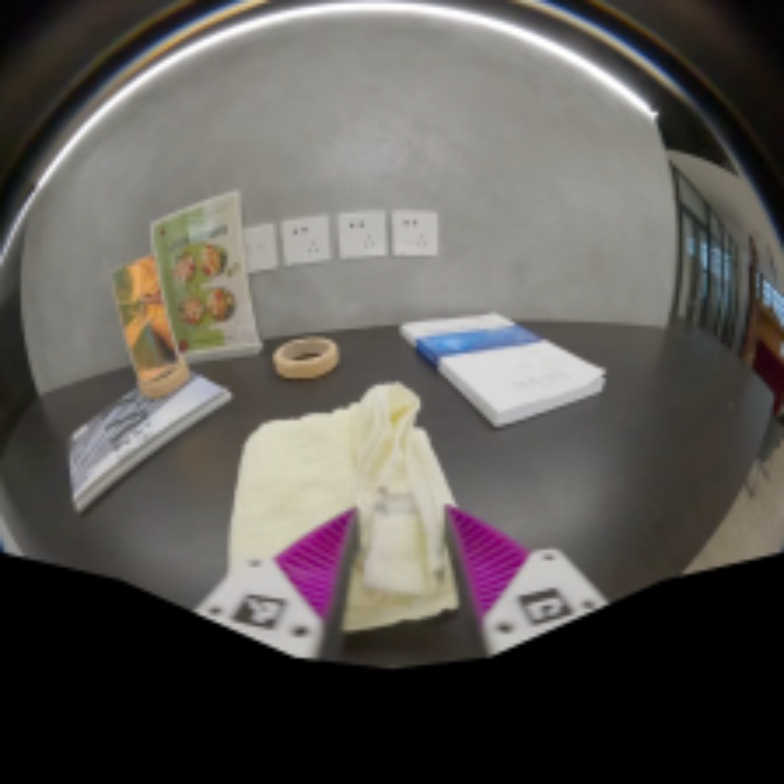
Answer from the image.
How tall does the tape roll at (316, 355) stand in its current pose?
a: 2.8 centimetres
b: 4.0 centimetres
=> a
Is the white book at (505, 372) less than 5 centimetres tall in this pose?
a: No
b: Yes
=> b
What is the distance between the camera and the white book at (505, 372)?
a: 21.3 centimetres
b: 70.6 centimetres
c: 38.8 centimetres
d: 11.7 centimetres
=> c
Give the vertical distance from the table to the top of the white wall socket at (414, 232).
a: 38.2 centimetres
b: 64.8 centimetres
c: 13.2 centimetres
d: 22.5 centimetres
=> d
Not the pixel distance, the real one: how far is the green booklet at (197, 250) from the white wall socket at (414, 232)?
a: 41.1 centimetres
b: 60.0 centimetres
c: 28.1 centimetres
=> a
